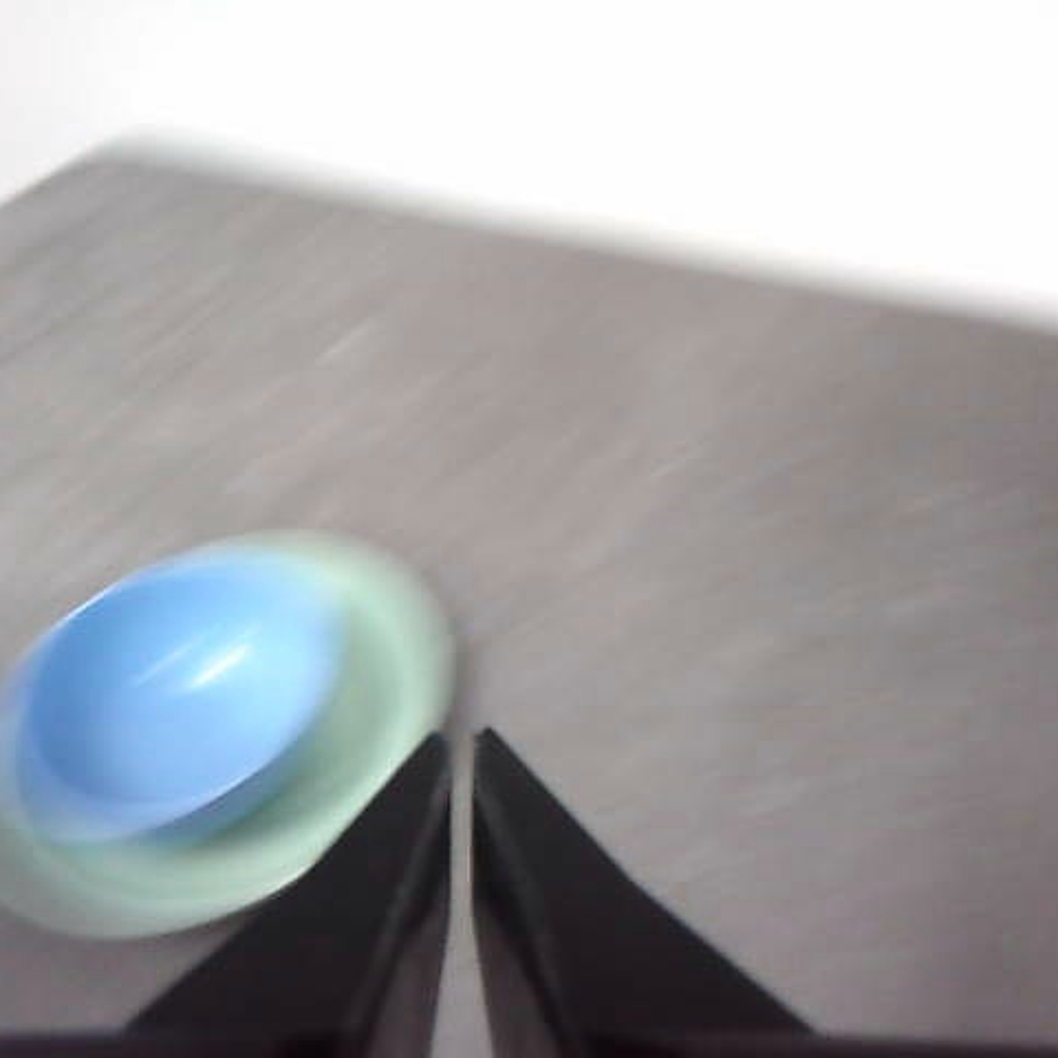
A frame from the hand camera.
Looking at the picture, what's the actual width of the blue bowl? Answer in centimeters.
Probably around 15.5 centimeters.

Along the viewing direction, how far away is the green plate? Answer in centimeters.
The depth is 41.7 centimeters.

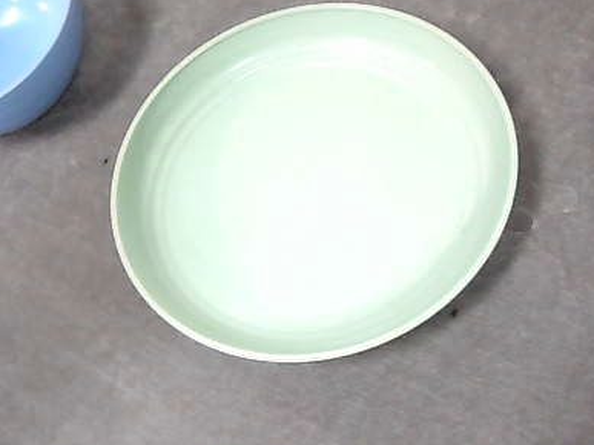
Looking at the picture, what's the actual width of the green plate? Answer in centimeters.
Probably around 19.9 centimeters.

Along the viewing direction, how far away is the green plate? Answer in centimeters.
The depth is 36.5 centimeters.

